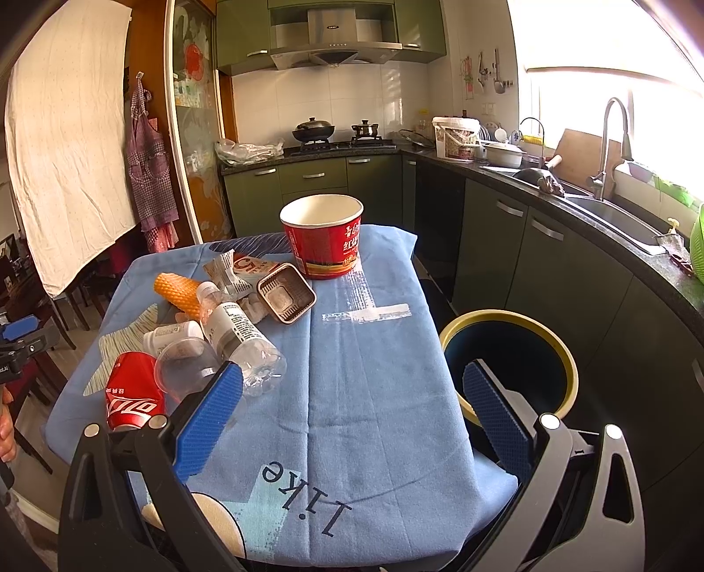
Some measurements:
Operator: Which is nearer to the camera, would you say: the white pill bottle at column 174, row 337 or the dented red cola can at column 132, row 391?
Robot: The dented red cola can.
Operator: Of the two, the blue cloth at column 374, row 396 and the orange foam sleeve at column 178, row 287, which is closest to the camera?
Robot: The blue cloth.
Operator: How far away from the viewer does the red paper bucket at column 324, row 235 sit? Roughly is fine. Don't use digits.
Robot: Three hundred eighty-eight millimetres.
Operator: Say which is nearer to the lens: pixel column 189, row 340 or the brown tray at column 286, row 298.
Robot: Pixel column 189, row 340.
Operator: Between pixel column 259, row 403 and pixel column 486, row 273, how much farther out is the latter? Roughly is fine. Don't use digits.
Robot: Seven hundred eighteen millimetres.
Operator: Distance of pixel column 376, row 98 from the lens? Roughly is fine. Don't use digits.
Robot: One thousand nine hundred two millimetres.
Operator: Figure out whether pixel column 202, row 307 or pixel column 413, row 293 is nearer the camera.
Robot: Pixel column 202, row 307.
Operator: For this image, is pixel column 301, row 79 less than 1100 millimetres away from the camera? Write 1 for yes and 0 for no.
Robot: 0
